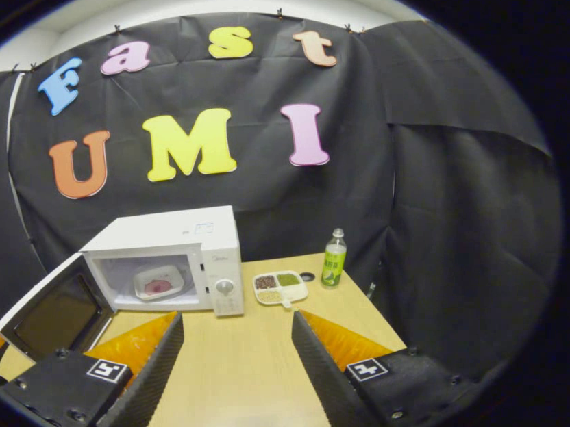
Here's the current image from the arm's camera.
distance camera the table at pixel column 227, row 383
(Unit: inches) Estimated at 11.9 inches.
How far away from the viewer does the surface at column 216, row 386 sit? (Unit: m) It's roughly 0.290 meters from the lens.
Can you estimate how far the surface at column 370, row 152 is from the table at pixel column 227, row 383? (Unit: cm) The distance is about 110.8 centimeters.
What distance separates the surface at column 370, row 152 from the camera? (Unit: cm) 97.0 centimeters or so.
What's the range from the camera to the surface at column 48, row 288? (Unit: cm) Close to 22.6 centimeters.
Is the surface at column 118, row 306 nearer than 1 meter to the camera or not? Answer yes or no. Yes.
